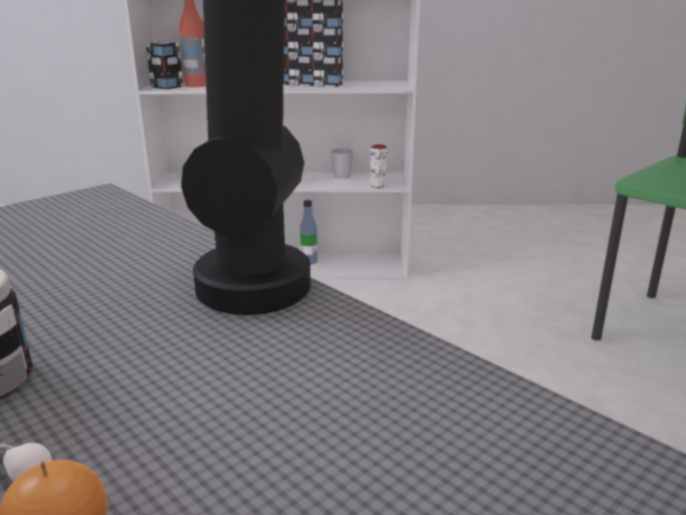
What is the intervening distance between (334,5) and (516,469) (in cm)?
172.7

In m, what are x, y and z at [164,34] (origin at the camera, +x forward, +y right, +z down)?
(2.094, -0.587, -0.730)

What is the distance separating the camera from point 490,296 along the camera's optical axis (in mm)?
2077

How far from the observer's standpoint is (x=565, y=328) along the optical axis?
1.888m

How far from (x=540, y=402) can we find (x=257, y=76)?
0.384m

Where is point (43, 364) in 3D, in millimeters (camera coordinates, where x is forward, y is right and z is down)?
(580, -275, 98)

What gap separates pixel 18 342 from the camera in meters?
0.533

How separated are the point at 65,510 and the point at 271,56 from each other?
420 millimetres

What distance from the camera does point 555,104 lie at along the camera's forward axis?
2756mm

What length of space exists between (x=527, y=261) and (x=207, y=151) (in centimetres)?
191.1

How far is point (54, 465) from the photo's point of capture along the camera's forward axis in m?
0.379

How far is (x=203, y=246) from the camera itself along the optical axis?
841 mm

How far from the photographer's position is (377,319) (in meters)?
0.659

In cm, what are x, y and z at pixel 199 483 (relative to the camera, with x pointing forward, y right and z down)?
(44.1, -10.0, 15.7)

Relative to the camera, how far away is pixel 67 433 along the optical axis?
0.490m

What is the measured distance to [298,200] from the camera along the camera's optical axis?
2313 millimetres
